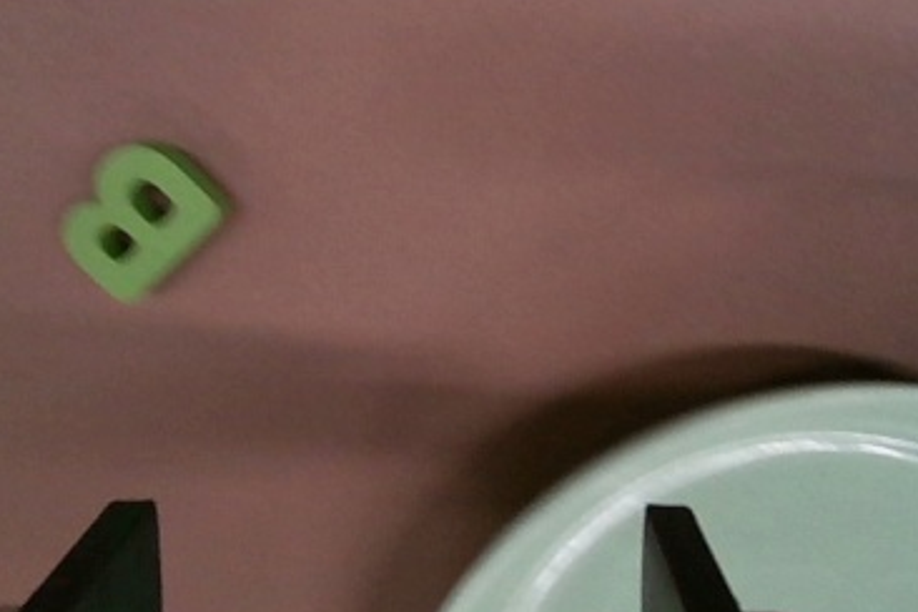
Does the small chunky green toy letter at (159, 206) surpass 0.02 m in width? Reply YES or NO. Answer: YES
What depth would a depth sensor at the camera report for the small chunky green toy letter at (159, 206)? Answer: 0.208 m
